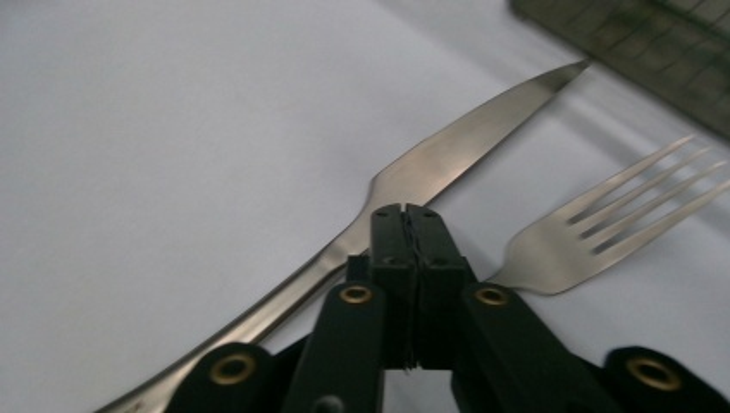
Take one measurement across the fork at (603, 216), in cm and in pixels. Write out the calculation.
Actual span: about 2.4 cm
Opposite edges: (589, 192), (626, 255)
Span in pixels = sqrt((626 - 589)^2 + (255 - 192)^2) = 73 px
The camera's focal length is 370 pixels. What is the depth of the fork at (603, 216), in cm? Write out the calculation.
Depth = focal length * actual span / span in pixels = 370 * 2.4 / 73 = 12.2 cm
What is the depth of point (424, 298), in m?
0.08
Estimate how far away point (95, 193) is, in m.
0.15
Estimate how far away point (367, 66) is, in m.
0.16
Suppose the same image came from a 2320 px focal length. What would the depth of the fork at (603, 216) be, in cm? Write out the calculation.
Depth = focal length * actual span / span in pixels = 2320 * 2.4 / 73 = 76.3 cm
